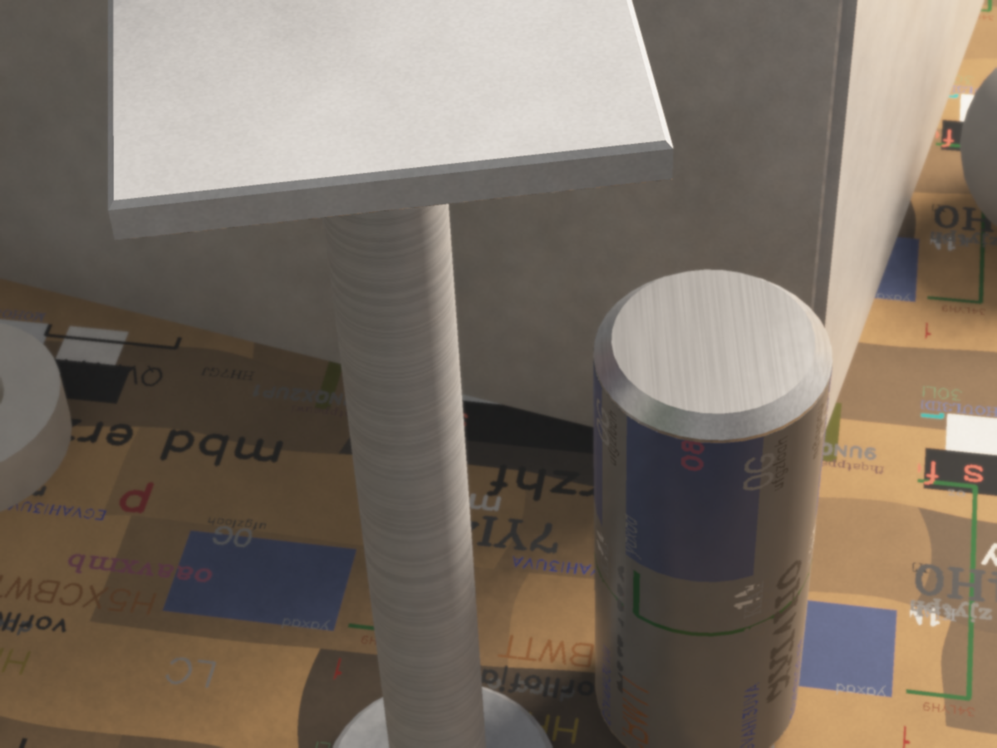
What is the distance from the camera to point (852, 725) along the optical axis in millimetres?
571

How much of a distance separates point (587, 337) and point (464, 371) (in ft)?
0.156

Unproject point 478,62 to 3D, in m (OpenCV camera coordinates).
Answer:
(-0.003, -0.049, 0.346)

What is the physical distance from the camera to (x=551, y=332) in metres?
0.626

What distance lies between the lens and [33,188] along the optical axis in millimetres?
665

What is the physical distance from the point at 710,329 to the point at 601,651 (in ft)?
0.348

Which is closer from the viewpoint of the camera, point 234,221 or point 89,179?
point 234,221

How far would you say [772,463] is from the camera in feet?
1.565

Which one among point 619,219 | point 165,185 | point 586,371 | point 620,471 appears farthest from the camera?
point 586,371

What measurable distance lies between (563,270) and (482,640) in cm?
10.4

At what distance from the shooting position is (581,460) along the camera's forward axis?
63.9 centimetres

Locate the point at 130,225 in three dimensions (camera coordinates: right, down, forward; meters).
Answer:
(-0.055, -0.022, 0.329)

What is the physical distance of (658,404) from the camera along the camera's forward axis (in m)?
0.471

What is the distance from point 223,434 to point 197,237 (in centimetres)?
5.9

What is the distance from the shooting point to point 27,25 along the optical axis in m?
0.616

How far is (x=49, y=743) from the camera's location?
0.576m

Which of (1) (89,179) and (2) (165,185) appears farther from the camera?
(1) (89,179)

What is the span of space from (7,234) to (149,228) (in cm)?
37.1

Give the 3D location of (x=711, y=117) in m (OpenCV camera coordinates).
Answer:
(0.054, -0.064, 0.549)

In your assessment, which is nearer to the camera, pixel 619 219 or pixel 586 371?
pixel 619 219

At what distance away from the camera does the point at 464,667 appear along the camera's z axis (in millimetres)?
510

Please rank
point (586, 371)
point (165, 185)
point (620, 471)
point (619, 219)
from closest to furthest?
point (165, 185)
point (620, 471)
point (619, 219)
point (586, 371)

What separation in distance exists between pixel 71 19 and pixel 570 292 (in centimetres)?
15.8
